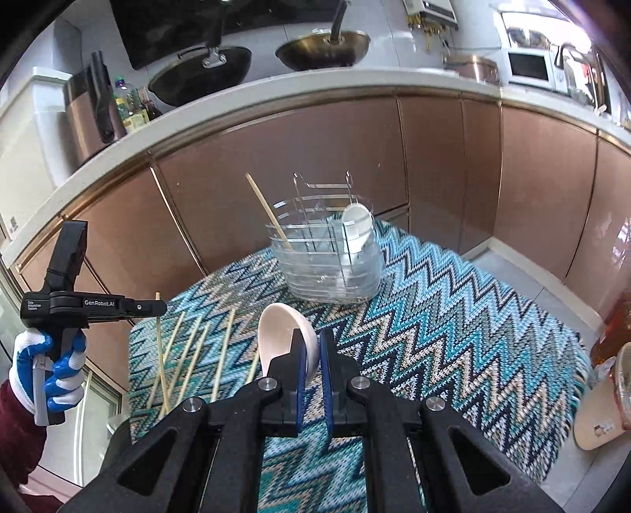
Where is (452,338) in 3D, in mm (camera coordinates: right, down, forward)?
(173, 78, 256)

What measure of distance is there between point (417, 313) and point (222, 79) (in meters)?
0.716

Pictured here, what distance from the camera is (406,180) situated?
593 mm

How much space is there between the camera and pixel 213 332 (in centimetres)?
35.4

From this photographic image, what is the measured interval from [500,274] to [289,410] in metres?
1.183

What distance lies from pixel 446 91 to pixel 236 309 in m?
0.790

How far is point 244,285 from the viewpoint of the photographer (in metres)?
0.432

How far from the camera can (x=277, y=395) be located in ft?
0.248

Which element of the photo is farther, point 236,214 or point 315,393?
point 236,214

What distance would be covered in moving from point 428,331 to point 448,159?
2.009 feet

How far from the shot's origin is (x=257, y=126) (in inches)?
15.61

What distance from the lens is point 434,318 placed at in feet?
0.941

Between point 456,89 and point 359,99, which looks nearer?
point 359,99

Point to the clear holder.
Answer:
(331, 261)

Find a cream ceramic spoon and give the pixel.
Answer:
(284, 336)

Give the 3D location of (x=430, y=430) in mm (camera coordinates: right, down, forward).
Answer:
(34, 44, 53)

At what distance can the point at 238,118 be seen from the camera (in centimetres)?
37.3

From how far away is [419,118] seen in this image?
0.499 m

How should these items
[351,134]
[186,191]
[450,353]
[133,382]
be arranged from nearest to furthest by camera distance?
[450,353], [133,382], [186,191], [351,134]
